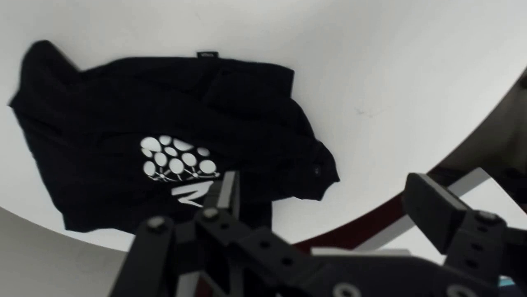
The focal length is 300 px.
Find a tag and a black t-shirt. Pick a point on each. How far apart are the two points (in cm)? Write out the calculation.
Tag: at (207, 55), depth ~ 36.5 cm
Black t-shirt: at (140, 125), depth ~ 38.1 cm
Gap across the image ~ 12.1 cm
Depth gap = 38.1 - 36.5 = 1.6 cm
Straight-line distance = sqrt(gap across the image**2 + depth gap**2) = sqrt(12.1**2 + 1.6**2) = 12.2 cm
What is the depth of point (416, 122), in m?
0.379
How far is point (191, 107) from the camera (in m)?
0.365
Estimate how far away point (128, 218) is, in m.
0.452
